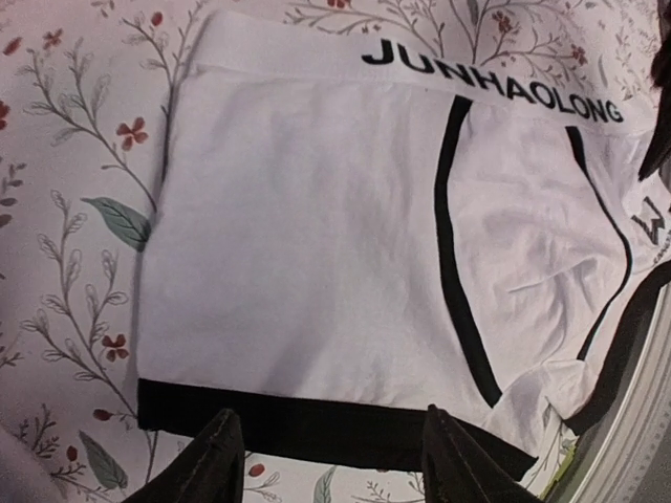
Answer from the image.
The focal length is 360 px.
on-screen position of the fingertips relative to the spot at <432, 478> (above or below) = above
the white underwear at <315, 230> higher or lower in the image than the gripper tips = higher
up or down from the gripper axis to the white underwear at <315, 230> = up
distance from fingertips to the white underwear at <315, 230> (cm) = 8
